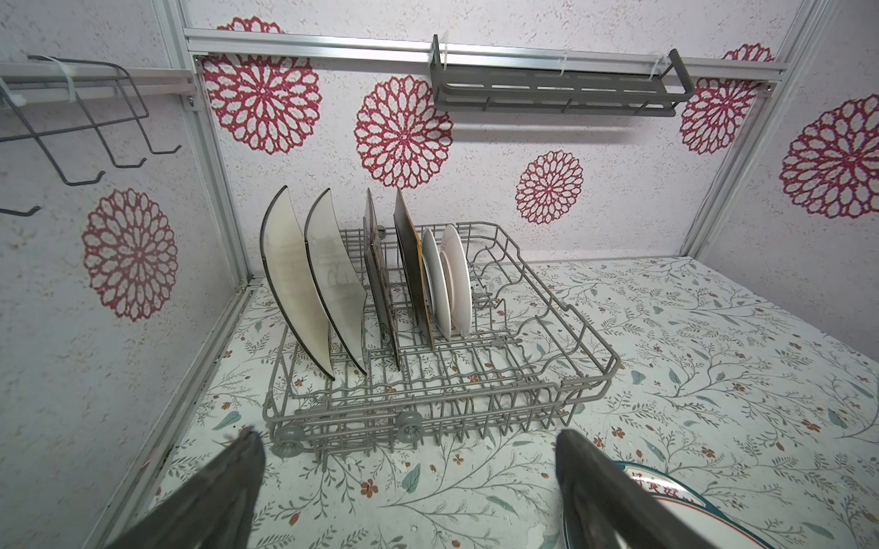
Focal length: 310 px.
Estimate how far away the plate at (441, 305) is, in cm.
46.2
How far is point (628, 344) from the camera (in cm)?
54.7
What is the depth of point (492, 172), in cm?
71.6
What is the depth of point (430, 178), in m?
0.701
